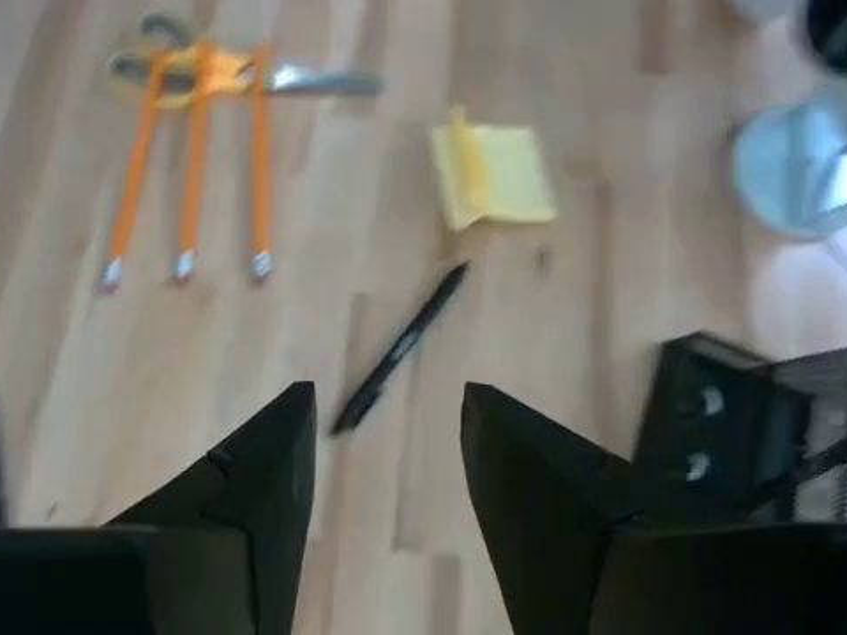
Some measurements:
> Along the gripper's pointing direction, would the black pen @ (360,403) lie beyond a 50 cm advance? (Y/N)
N
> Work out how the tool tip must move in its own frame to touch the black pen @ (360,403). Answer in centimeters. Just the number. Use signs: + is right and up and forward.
(-0.2, -12.2, 21.9)
